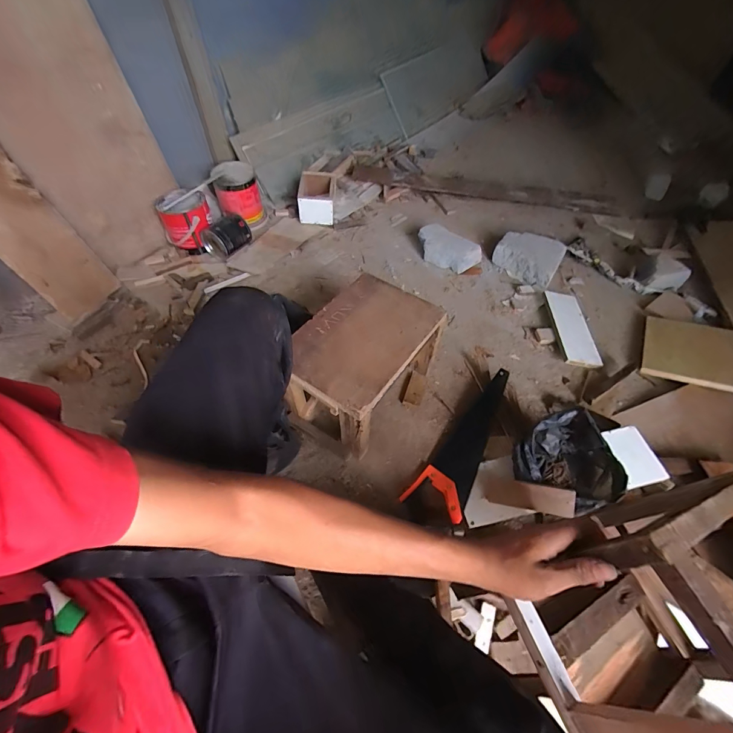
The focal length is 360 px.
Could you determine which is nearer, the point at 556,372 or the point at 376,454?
the point at 376,454

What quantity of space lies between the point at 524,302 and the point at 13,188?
1370mm

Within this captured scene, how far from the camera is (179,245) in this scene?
1.205 metres

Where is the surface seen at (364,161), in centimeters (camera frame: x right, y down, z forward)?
(-1.0, -92.4, 160.6)

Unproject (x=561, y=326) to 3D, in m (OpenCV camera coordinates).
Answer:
(0.556, -0.113, 1.017)

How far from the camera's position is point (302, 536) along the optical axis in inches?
13.00

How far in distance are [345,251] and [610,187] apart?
122.1cm

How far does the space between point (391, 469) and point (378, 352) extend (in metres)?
0.265

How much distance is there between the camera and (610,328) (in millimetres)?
1035

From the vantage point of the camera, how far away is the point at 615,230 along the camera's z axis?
132.9 cm

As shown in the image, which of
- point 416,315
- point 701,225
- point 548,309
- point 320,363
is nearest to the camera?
point 320,363

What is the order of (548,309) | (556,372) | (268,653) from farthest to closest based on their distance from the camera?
(548,309), (556,372), (268,653)

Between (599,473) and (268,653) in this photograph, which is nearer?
(268,653)

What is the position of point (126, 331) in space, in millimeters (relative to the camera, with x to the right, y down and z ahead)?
(-730, -106, 1083)

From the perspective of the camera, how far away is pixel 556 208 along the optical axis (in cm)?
142.9

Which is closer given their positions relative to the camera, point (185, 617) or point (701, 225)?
point (185, 617)

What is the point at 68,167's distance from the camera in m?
1.002

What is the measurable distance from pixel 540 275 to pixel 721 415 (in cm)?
57.0

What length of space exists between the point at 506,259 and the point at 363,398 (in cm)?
83.1

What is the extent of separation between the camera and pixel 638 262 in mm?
1197

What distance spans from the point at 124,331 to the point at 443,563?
3.712ft

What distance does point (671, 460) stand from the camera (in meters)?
0.756

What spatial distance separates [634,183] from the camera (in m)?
1.513
